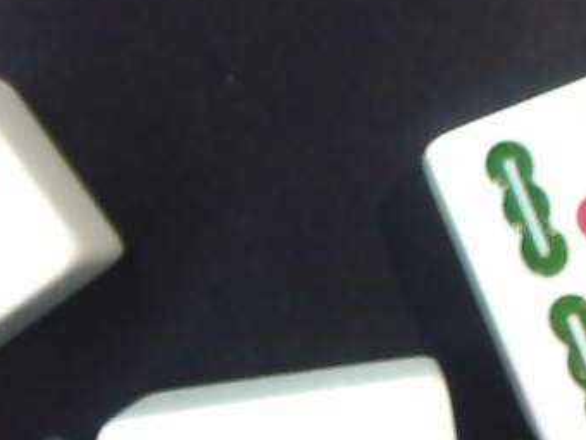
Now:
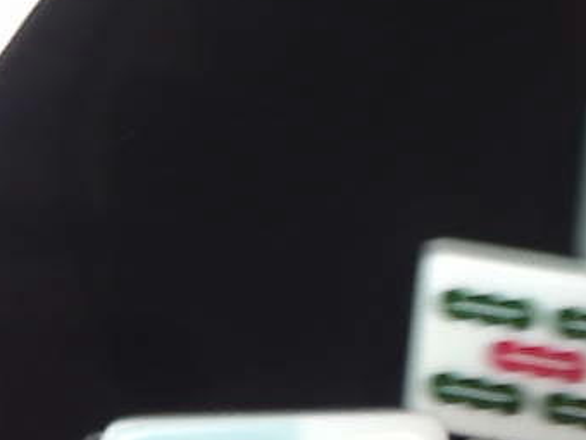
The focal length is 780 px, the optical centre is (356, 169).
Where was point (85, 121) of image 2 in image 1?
out of view
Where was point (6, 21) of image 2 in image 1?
out of view
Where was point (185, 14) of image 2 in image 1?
out of view
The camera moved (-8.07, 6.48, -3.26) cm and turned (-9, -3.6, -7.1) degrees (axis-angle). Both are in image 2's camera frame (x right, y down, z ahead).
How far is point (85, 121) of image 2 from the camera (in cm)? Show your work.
Match in image 1: out of view, so can't triangulate
Depth by eye ≈ 17.0 cm
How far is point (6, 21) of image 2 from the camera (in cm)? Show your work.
Match in image 1: out of view, so can't triangulate
Depth by eye ≈ 17.3 cm
